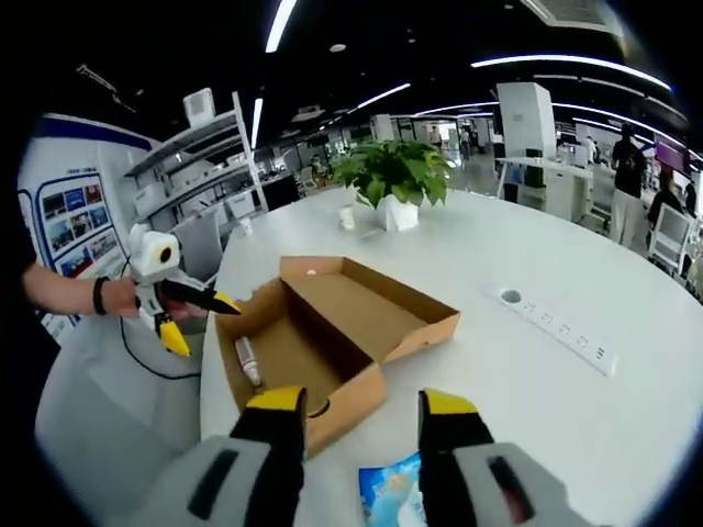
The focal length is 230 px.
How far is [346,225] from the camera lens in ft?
2.728

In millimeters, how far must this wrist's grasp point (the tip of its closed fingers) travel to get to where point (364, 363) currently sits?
135

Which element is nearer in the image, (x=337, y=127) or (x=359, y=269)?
(x=359, y=269)

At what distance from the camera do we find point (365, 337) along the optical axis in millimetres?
275

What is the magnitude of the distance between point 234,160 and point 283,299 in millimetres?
3215

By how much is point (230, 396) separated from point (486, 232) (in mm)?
764

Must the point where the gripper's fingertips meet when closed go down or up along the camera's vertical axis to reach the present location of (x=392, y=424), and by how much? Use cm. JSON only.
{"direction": "down", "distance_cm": 12.0}

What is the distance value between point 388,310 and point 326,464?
258mm

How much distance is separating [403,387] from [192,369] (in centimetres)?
41.2

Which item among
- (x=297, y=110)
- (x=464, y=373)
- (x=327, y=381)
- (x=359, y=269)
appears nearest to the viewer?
(x=464, y=373)

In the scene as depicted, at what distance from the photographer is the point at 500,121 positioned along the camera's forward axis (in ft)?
12.718

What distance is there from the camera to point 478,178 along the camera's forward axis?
4506 mm

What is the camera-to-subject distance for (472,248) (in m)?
0.555

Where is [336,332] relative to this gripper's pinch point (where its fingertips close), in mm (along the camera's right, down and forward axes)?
(-43, 10, 166)

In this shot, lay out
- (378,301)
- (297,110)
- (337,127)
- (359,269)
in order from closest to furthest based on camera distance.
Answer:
(378,301) < (359,269) < (297,110) < (337,127)

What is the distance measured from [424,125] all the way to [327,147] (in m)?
2.763

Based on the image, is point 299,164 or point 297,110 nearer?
point 297,110

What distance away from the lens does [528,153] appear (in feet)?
11.320

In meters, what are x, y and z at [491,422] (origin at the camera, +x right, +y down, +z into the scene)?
(0.157, 0.170, 0.210)

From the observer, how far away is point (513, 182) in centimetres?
318.2

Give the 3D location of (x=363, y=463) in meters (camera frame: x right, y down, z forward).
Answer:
(0.002, 0.210, 0.207)

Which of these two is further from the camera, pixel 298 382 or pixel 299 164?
pixel 299 164

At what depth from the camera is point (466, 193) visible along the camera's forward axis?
3.361ft

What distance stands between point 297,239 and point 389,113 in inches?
245.12

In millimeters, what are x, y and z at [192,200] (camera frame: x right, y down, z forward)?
(-2594, -1258, 2709)

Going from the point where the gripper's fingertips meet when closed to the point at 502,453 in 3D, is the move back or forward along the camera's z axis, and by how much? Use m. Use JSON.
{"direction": "back", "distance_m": 0.081}

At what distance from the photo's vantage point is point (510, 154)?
155.60 inches
